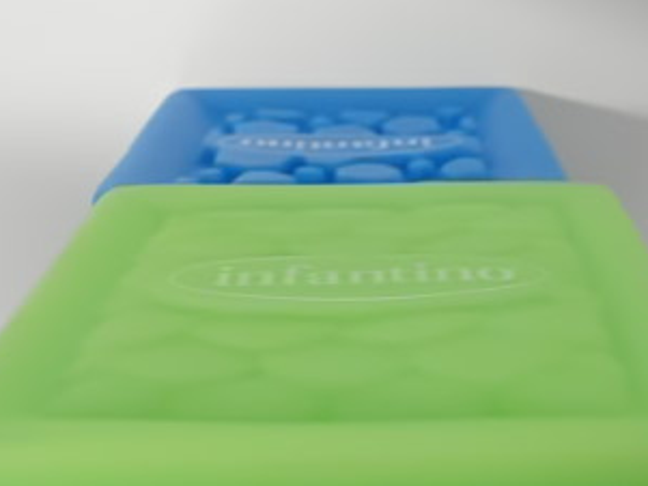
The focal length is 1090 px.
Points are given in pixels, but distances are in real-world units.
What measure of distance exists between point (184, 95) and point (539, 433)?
4.18 inches

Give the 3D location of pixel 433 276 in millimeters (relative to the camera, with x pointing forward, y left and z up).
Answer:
(89, -9, -3)

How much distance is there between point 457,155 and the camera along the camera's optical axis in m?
0.137

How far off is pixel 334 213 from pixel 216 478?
1.53 inches

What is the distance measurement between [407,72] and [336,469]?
10.6 centimetres

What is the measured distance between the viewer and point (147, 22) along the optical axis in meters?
0.163

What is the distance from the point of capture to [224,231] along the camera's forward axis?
100mm

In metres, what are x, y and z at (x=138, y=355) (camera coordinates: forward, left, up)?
(0.078, 0.013, -0.008)

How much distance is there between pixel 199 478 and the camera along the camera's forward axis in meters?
0.069

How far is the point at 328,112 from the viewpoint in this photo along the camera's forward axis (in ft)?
0.520

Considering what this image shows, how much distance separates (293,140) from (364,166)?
0.015 meters

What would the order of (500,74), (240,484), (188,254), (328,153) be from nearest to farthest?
(240,484) → (188,254) → (328,153) → (500,74)

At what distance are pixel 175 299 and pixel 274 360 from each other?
0.042 feet

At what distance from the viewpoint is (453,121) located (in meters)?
0.153

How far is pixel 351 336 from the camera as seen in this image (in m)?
0.080

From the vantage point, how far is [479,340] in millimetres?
79

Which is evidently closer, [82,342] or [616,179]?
[82,342]

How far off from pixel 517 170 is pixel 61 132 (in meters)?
0.076

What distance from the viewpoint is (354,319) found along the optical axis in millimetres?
82

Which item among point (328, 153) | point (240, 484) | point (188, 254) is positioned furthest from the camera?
point (328, 153)

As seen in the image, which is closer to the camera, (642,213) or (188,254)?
(188,254)

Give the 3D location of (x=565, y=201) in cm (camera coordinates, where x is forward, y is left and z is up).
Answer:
(10.4, -2.3, 0.4)

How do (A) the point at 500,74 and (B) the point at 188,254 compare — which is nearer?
(B) the point at 188,254
